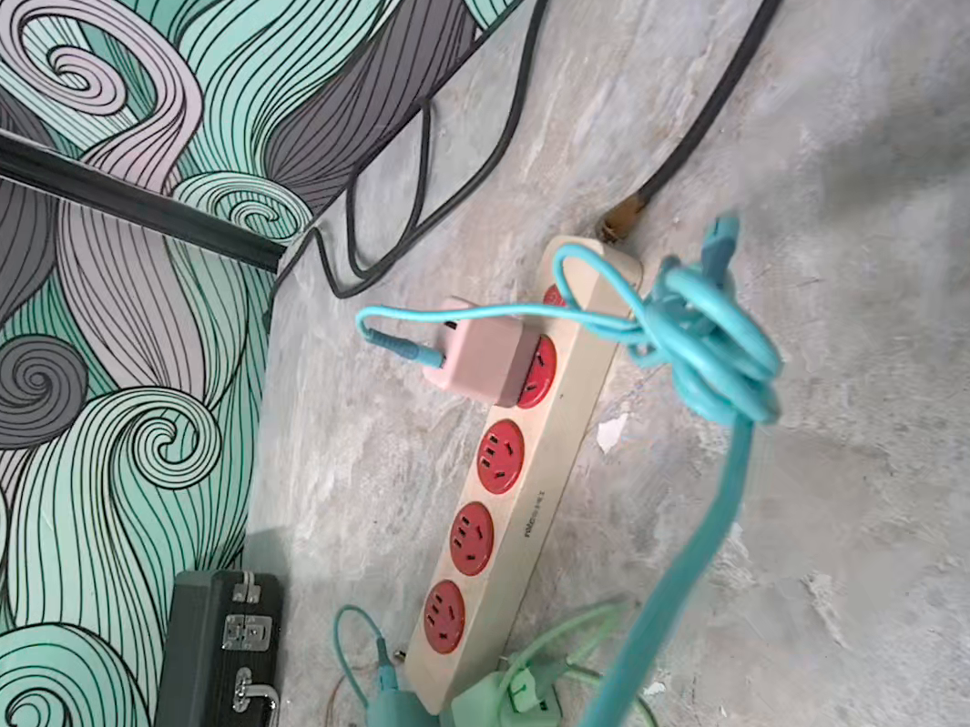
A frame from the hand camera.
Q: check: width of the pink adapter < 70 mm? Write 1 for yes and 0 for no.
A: 1
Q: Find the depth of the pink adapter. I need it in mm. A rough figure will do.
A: 291 mm.
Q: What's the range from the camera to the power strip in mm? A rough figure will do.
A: 309 mm.
